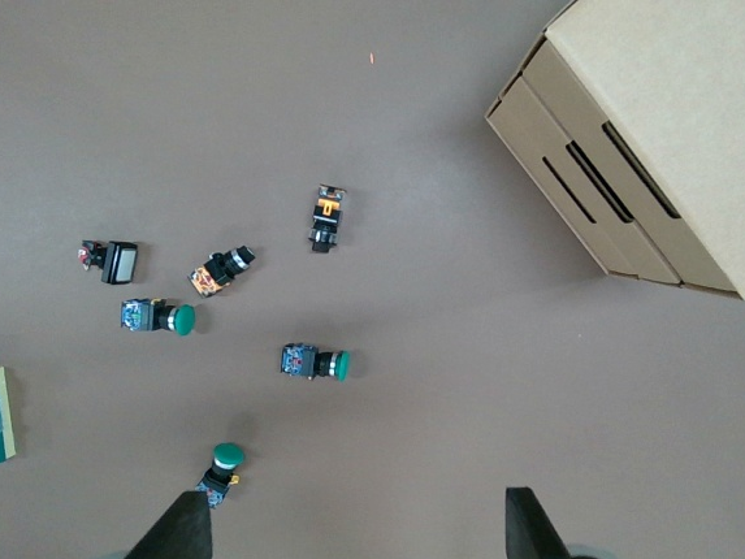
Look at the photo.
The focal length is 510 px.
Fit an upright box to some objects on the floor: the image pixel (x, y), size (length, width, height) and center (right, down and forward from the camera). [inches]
1. small black device: [326, 212], [3.0, 1.2, 1.4], [-2.0, -2.7, 23.5] in
2. small black device: [117, 260], [2.6, 2.0, 1.3], [-12.5, -1.0, 24.3] in
3. small black device: [137, 315], [3.1, 1.5, 1.3], [-10.1, 1.7, 24.4] in

